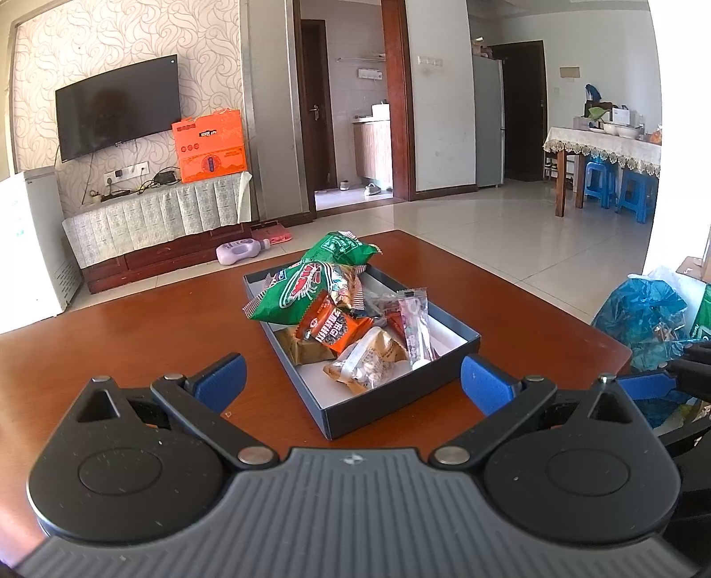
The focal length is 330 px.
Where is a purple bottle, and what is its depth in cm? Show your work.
Pixel: (240, 251)
Endpoints: (216, 257), (262, 245)
Size in pixels = √((262 − 216)² + (257 − 245)²) = 48 px
Real size ≈ 27.7 cm
Depth = focal length × real size / size in pixels = 330 × 27.7 / 48 = 190.4 cm
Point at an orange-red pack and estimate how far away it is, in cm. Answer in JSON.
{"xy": [338, 325], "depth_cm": 31.6}
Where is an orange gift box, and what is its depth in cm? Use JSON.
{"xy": [208, 146], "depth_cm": 160.7}
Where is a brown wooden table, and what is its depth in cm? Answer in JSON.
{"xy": [133, 328], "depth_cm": 41.7}
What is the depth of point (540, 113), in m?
3.439
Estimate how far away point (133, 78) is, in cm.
145.7
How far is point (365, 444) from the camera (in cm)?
24.4
